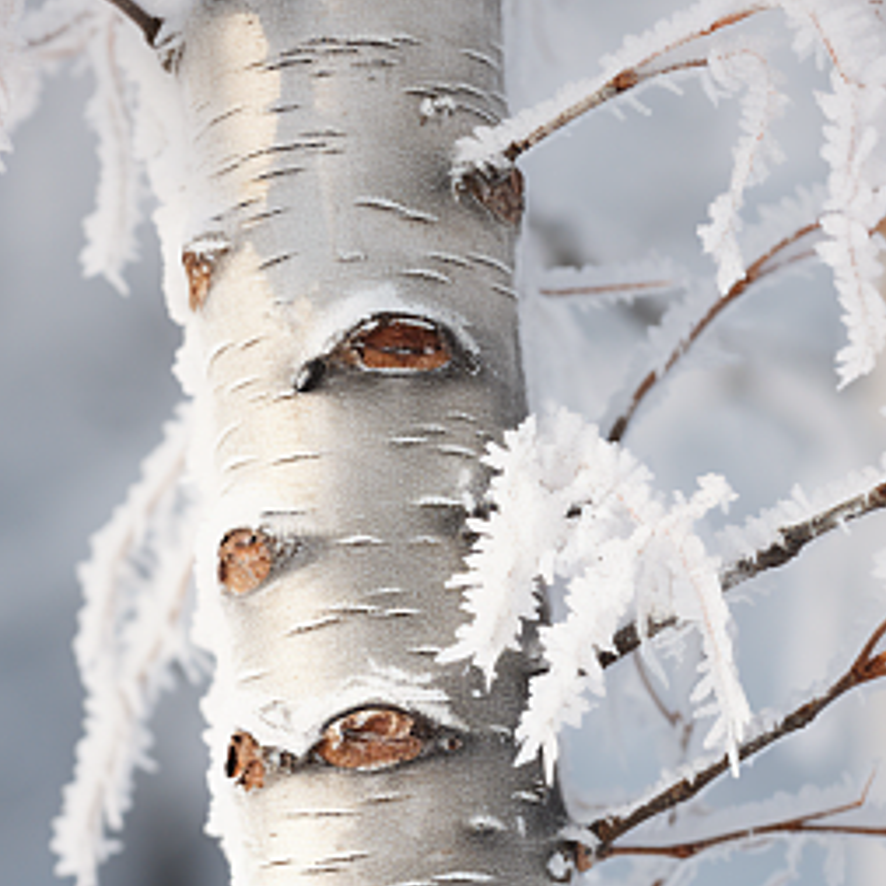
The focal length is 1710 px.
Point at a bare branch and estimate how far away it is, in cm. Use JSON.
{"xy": [772, 733], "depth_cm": 49.8}
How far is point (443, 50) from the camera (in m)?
0.53
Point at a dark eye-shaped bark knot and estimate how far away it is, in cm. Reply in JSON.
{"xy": [379, 740], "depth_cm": 48.9}
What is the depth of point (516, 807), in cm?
50.0
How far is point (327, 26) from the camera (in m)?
0.52
